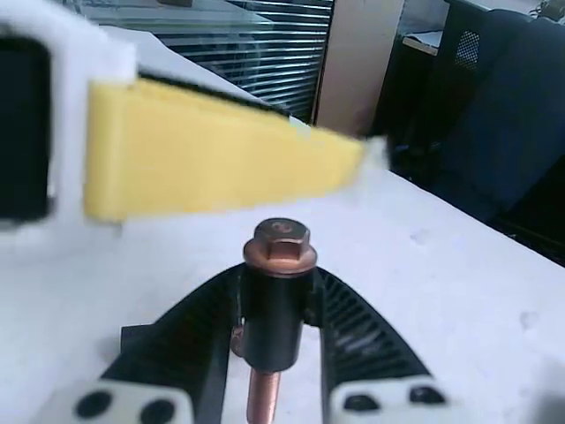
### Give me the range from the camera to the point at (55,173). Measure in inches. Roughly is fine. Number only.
3

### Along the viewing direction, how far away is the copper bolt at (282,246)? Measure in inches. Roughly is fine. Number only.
5

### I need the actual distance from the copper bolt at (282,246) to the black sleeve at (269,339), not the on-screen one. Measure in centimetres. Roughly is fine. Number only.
3

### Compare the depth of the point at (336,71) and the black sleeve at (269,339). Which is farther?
point at (336,71)

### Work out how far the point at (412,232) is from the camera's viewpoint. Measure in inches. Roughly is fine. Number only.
15

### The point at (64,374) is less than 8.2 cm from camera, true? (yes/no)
No.

